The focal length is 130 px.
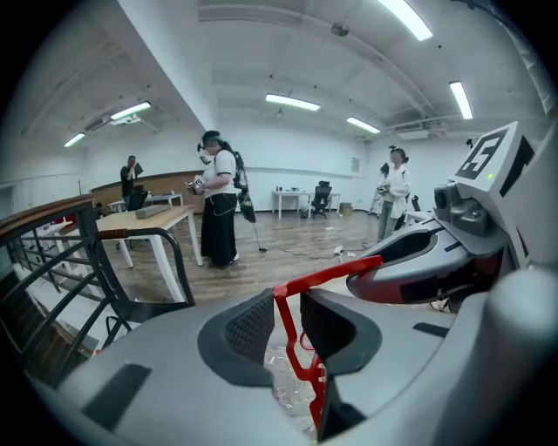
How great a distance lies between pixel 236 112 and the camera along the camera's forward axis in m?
3.070

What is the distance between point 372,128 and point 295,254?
4.088 meters

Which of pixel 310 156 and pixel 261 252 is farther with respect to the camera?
pixel 310 156

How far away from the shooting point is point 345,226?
325.3 cm

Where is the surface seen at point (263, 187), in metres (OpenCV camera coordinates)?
(-0.655, -1.152, 4.154)

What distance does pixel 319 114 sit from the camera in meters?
3.291

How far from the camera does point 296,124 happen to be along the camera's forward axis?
12.101 feet

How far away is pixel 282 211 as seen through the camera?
181.50 inches

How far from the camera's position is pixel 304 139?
3.925m

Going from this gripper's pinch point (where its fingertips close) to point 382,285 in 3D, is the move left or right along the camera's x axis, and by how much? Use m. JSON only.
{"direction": "right", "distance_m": 0.072}

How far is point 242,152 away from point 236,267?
3.453 meters

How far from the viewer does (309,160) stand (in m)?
4.204

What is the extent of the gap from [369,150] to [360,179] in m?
1.280

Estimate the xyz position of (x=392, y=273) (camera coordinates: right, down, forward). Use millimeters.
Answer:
(86, 39, 84)

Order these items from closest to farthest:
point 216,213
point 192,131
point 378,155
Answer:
point 216,213 → point 192,131 → point 378,155

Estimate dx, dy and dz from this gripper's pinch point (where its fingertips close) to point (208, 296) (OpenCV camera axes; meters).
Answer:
(-0.704, 0.626, 0.928)

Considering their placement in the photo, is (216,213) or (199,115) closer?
(216,213)

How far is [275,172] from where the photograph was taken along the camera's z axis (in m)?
4.097

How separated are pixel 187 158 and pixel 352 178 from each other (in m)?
5.922

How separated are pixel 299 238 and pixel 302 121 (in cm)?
384.7

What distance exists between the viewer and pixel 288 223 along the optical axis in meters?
3.306

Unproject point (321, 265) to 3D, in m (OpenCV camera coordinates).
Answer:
(0.479, 0.542, 1.632)

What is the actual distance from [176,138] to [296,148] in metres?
3.746

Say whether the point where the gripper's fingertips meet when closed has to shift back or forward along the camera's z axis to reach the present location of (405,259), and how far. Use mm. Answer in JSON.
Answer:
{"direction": "back", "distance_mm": 26}

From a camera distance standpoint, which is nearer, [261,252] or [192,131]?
[261,252]

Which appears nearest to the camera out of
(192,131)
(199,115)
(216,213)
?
(216,213)

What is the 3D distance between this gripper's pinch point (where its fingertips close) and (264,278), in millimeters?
1380
